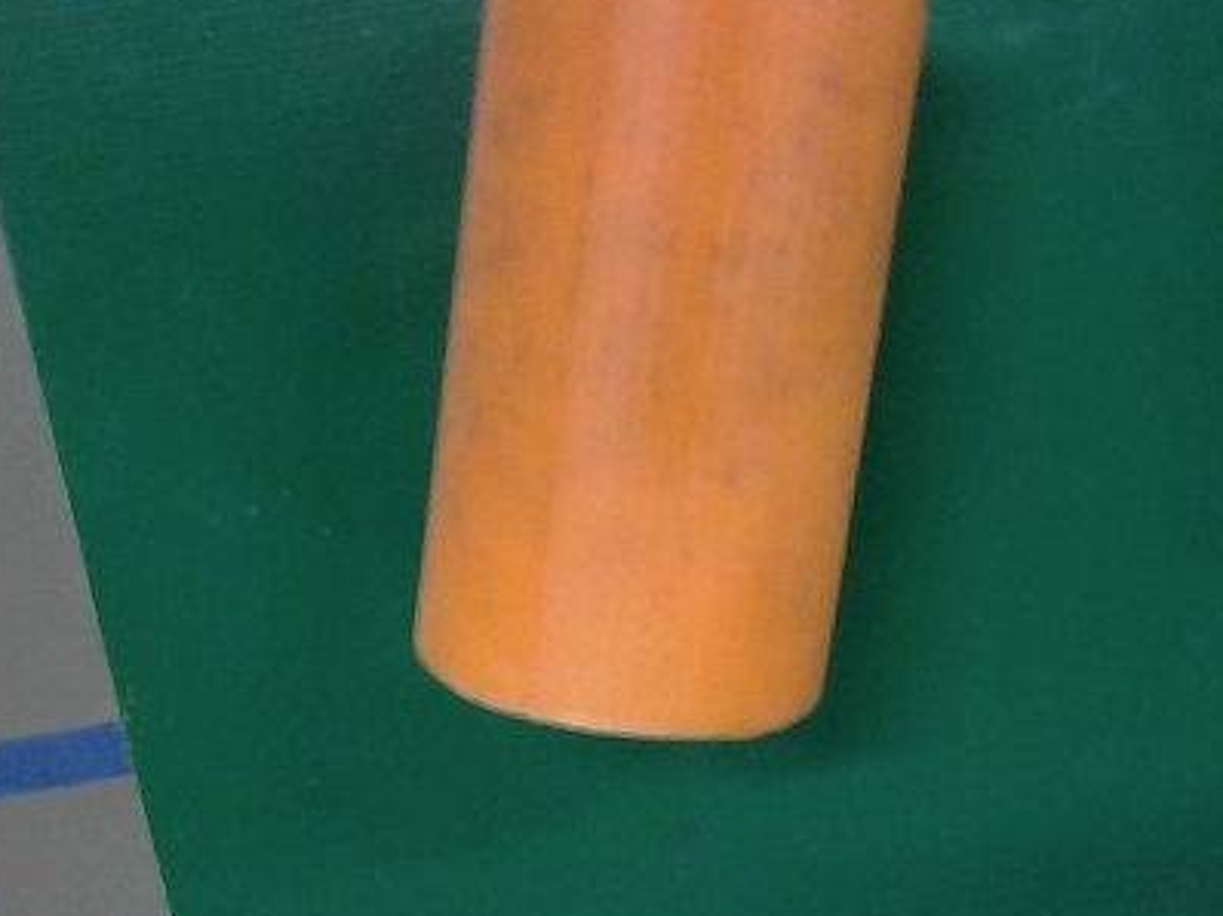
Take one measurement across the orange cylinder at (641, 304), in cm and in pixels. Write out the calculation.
True size ≈ 4.4 cm
Endpoints: (456, 281), (876, 335)
Size in the image = √((876 − 456)² + (335 − 281)²) = 423 px
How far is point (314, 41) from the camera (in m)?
0.163
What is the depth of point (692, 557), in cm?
14.1
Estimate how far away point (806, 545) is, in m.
0.148
